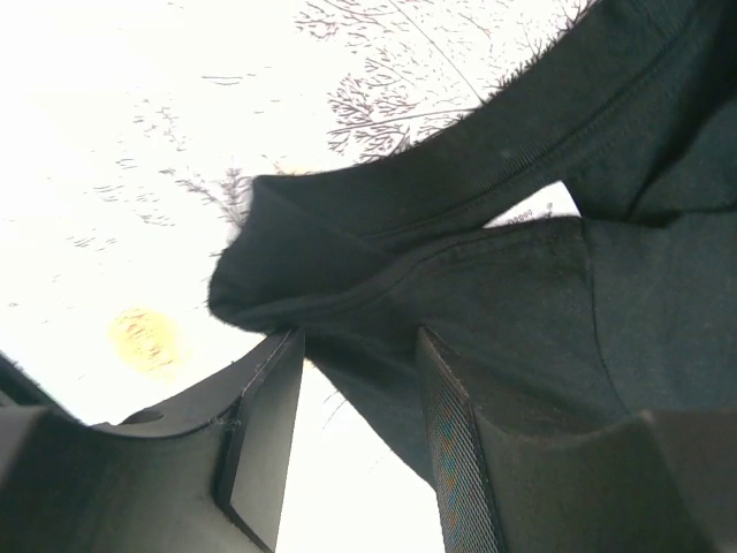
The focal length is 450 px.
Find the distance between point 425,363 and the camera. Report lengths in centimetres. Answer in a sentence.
Looking through the camera, point 425,363 is about 11.5 centimetres away.

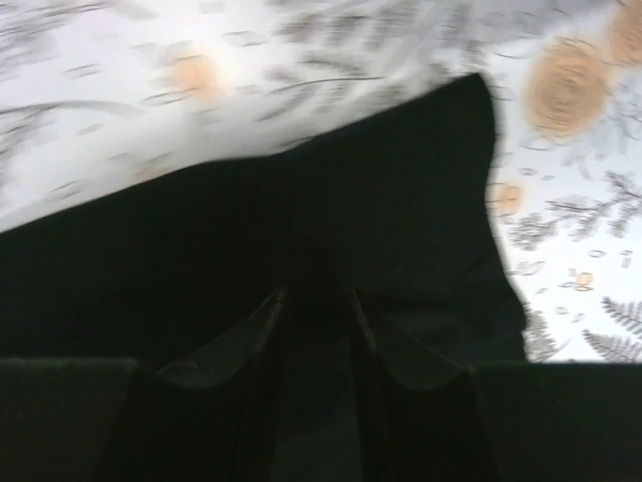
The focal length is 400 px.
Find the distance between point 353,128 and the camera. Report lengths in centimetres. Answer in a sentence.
Looking through the camera, point 353,128 is about 15.8 centimetres away.

